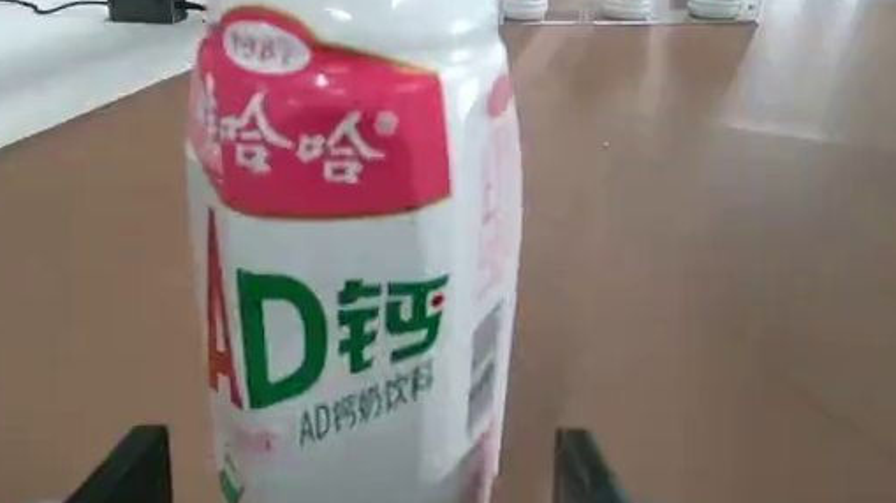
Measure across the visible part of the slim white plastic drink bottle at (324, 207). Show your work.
True span ≈ 5.8 cm
Endpoints: (190, 207), (520, 207)
Span in pixels = 520 − 190 = 330 px
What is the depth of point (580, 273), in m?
0.338
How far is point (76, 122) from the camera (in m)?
0.506
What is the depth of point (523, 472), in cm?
22.9
